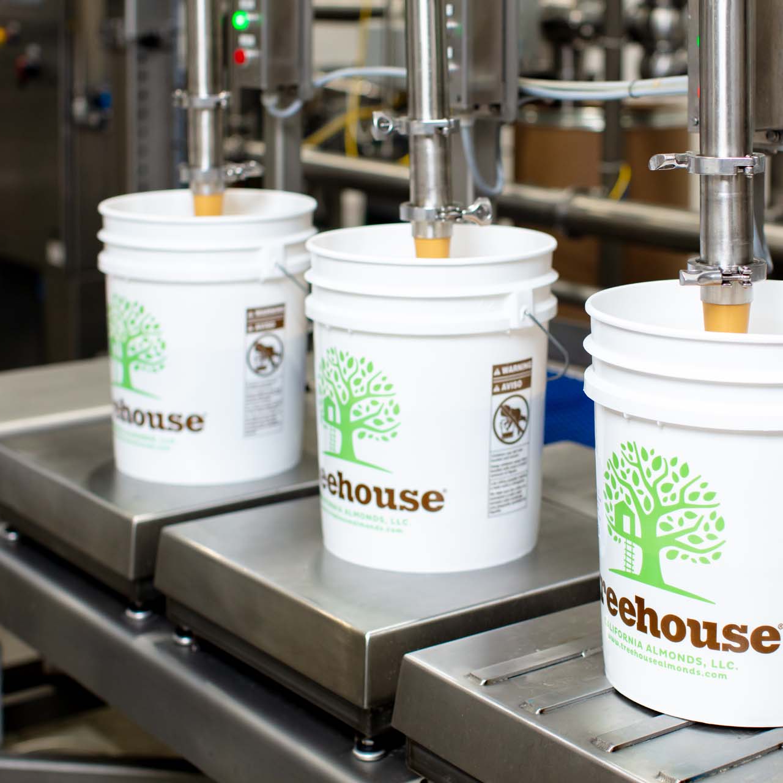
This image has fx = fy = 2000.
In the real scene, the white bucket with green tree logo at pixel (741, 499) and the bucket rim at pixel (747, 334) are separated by 0.16 meters, point to point.
